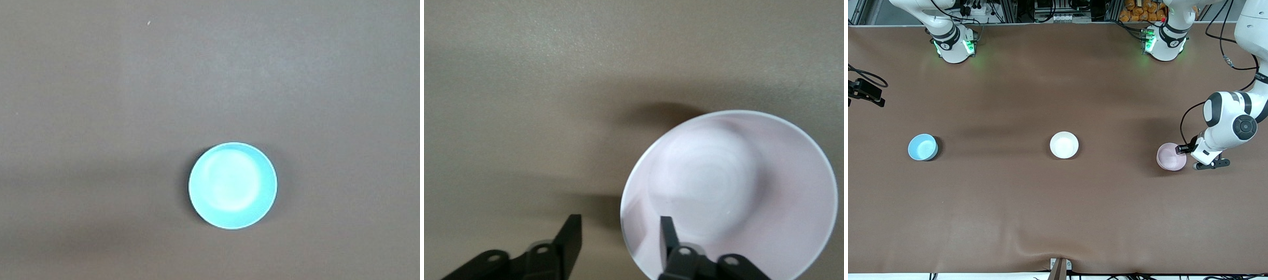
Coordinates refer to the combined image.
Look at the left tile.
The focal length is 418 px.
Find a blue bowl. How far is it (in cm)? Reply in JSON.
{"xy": [233, 185], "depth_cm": 60.6}
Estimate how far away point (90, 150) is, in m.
0.61
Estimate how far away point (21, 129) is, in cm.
60.8
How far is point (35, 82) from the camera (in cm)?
59.6
